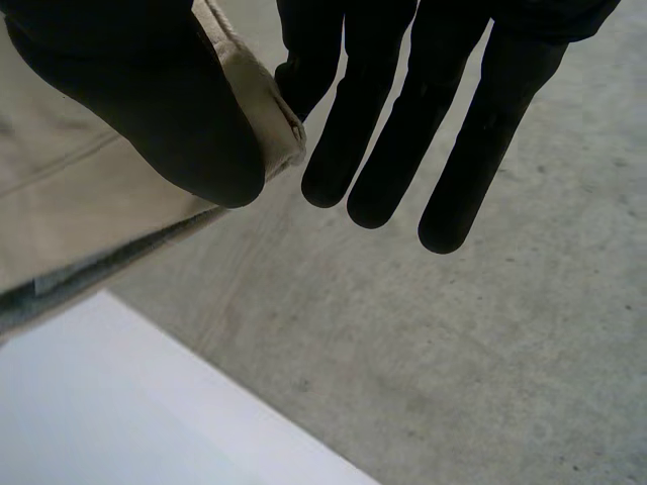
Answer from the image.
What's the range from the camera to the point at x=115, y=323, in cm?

75.9 cm

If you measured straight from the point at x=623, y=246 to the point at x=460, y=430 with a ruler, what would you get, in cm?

38.6 cm

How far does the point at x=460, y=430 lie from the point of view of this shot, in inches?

25.9 in

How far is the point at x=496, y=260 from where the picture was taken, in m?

0.642 m

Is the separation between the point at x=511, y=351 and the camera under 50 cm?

no

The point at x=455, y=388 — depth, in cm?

66.0 cm

